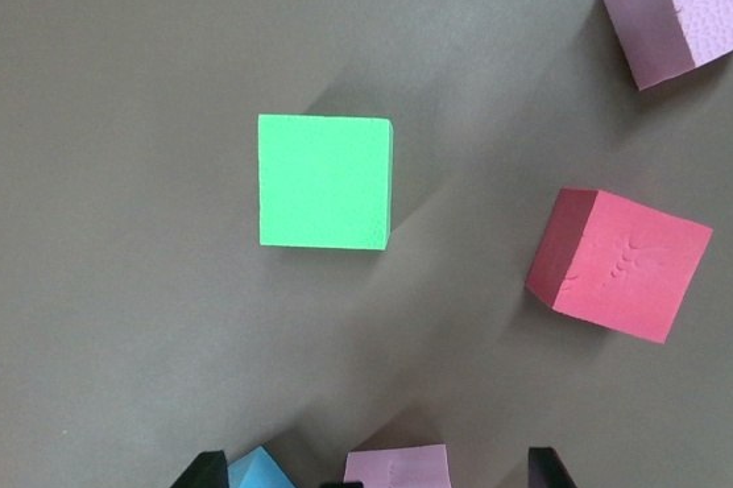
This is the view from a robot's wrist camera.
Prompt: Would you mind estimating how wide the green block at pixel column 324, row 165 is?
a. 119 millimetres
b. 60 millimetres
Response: b.

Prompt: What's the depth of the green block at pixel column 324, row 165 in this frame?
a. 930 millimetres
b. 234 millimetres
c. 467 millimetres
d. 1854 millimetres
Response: b.

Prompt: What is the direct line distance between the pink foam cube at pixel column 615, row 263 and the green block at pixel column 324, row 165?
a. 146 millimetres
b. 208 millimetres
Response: a.

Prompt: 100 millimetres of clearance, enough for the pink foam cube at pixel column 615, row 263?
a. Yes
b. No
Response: a.

